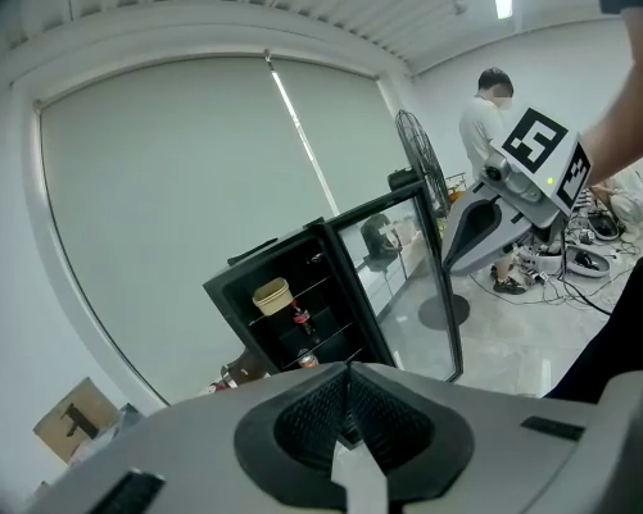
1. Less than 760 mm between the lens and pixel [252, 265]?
yes
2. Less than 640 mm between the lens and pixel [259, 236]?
no
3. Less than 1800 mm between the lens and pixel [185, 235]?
yes
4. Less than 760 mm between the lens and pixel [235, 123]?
no
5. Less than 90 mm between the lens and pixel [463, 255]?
no
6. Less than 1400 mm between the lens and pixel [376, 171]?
no
